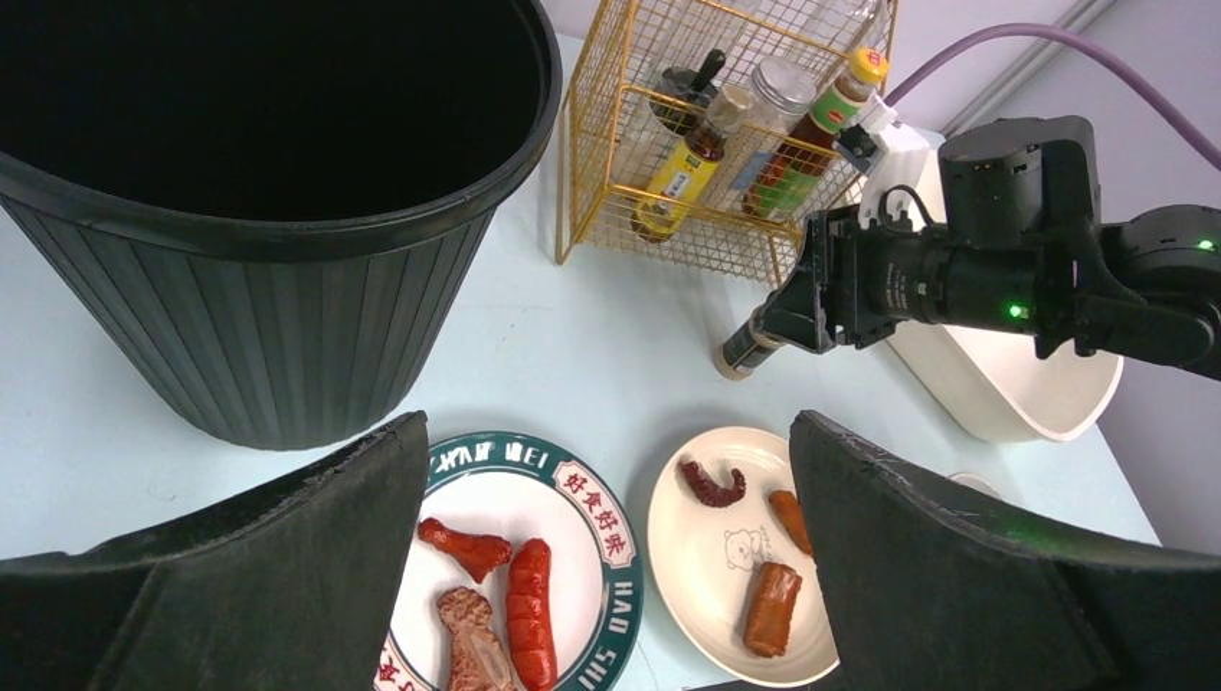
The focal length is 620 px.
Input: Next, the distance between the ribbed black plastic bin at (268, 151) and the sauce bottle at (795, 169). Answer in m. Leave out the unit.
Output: 0.436
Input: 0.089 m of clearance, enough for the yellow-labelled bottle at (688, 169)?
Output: Yep.
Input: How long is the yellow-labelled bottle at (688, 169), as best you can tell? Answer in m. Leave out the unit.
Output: 0.153
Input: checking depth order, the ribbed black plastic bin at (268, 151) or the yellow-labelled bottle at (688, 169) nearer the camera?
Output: ribbed black plastic bin
